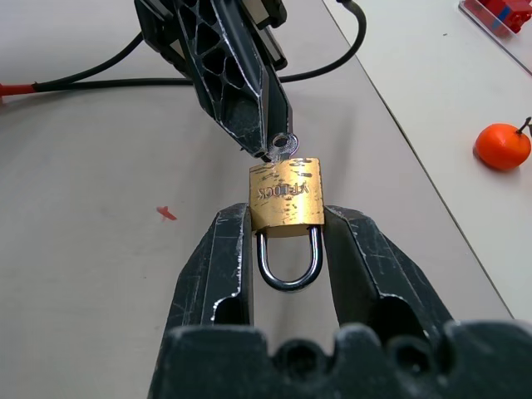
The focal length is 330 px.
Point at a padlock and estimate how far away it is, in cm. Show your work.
Location: (285, 187)
Endpoints: (282, 161), (294, 290)
Span in the image = sqrt((294 - 282)^2 + (290 - 161)^2) = 130 px
True span ≈ 4.0 cm
Depth = focal length * true span / span in the image = 330 * 4.0 / 130 = 10.2 cm
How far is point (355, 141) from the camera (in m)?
0.27
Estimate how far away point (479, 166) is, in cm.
26.9
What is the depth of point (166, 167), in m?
0.24
